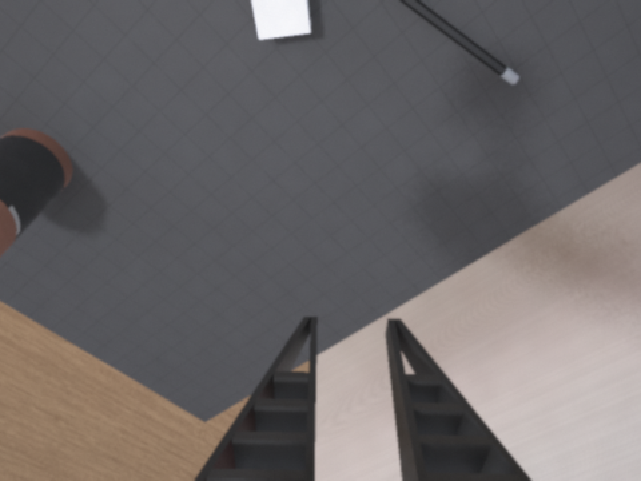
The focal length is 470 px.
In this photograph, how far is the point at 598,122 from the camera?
385 millimetres

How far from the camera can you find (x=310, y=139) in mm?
392

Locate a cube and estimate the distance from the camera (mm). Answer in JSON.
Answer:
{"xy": [281, 18], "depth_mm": 307}

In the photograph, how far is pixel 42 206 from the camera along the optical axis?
14.30 inches

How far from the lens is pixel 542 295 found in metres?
0.65

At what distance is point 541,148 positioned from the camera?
398 millimetres

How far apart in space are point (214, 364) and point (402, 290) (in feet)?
0.78

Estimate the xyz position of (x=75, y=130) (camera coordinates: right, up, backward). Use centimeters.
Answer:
(-20.0, 9.0, -38.6)

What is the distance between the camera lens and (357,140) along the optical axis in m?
0.39

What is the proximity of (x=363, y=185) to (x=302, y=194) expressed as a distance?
0.06 metres

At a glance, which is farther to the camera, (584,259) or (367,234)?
(584,259)

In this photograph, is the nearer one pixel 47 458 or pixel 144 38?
pixel 144 38

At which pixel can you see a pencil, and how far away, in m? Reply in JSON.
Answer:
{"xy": [461, 39], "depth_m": 0.341}

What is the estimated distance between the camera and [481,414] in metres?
0.59

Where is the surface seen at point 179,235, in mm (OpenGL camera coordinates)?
(-134, 4, -445)

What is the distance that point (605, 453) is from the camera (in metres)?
0.47

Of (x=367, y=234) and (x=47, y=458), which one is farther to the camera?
(x=47, y=458)

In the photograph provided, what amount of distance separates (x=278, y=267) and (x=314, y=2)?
242 mm

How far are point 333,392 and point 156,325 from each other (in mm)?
398
